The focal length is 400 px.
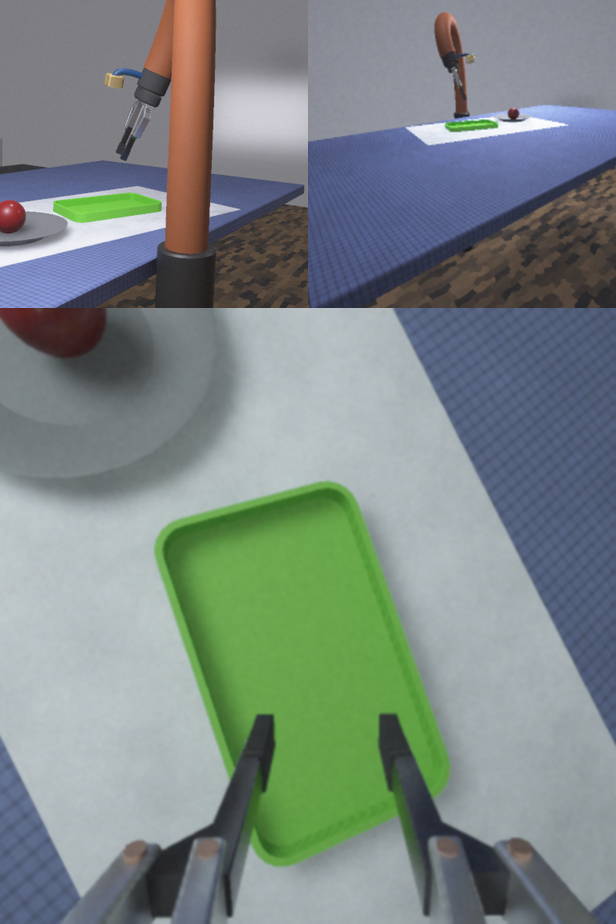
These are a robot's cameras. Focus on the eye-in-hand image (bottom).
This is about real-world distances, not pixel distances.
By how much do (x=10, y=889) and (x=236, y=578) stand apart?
214 millimetres

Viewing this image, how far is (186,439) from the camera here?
0.27m

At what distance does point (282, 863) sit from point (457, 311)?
412 mm

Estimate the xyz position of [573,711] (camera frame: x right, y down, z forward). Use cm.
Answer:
(19.8, 7.1, 29.0)

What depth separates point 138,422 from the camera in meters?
0.26

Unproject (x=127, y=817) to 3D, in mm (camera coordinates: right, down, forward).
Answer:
(-105, 118, 241)

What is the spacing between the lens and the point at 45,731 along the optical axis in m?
0.24

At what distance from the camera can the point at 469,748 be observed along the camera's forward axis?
0.903ft

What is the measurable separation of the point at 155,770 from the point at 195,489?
17.7 centimetres

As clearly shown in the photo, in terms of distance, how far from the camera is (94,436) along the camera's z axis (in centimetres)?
25.2

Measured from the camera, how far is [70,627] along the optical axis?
0.812 feet

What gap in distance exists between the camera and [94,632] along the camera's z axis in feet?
0.82

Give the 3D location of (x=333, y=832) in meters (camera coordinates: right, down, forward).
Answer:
(0.016, 0.131, 0.242)

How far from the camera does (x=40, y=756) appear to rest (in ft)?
0.78

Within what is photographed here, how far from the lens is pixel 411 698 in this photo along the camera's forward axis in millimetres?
270
